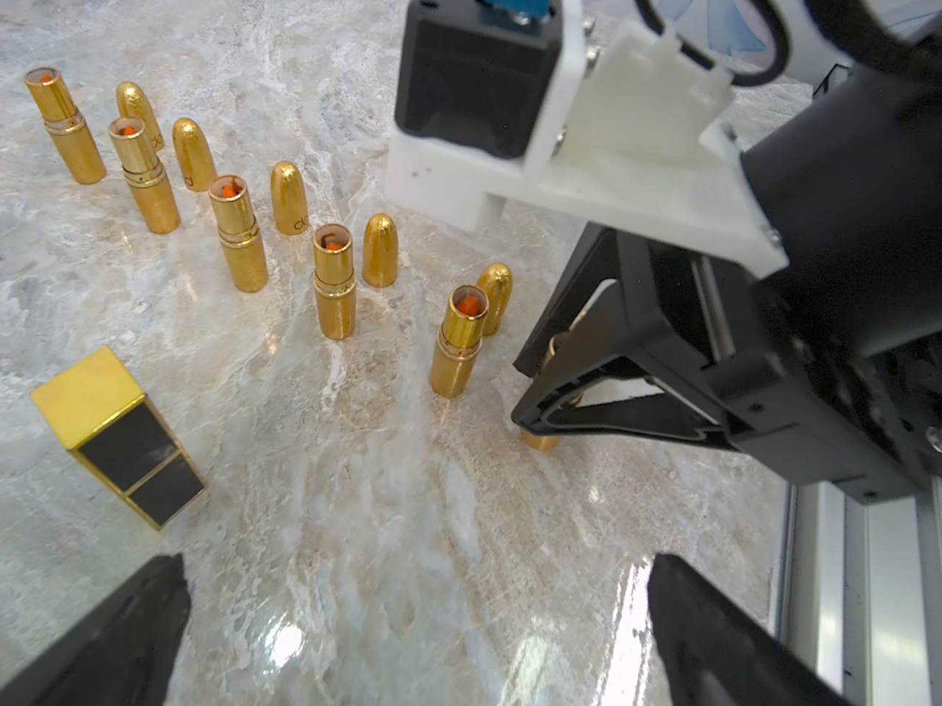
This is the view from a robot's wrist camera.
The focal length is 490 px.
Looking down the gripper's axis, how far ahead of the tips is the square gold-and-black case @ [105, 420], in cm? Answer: 4.4
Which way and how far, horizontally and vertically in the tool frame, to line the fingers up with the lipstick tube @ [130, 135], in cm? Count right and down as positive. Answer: [-13.8, -4.6]
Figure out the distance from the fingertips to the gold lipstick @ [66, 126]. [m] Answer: 0.294
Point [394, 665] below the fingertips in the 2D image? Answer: yes
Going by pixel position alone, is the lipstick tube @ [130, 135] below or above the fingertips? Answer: above
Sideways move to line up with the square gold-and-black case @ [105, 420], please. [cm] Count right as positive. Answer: -8.6
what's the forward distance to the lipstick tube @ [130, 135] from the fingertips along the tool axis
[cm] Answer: 17.9
